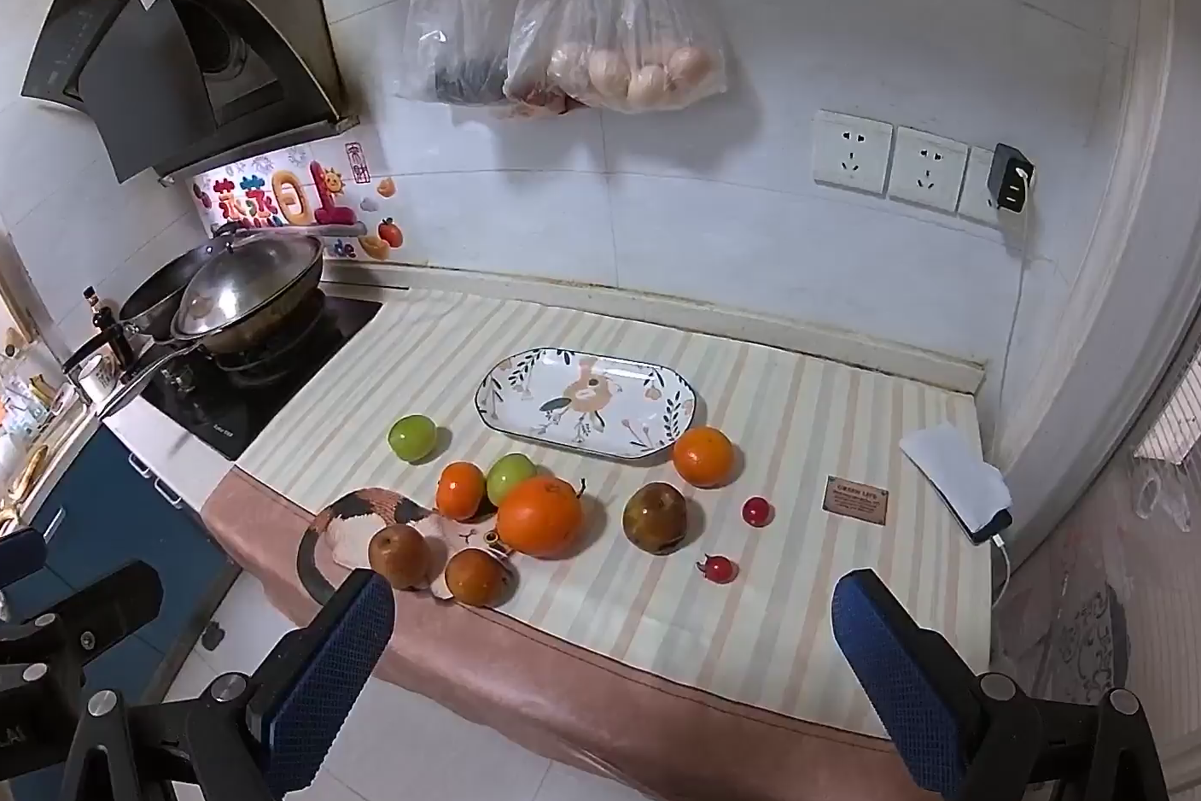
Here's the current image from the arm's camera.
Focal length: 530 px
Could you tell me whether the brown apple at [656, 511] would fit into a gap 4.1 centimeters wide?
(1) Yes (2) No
2
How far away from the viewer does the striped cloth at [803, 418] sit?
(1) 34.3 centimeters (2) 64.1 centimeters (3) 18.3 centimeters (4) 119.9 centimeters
2
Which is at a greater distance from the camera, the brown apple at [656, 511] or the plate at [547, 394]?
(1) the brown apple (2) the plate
2
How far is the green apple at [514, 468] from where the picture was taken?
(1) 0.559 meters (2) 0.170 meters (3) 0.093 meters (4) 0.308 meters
1
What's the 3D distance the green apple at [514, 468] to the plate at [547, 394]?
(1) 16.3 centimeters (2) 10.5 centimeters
1
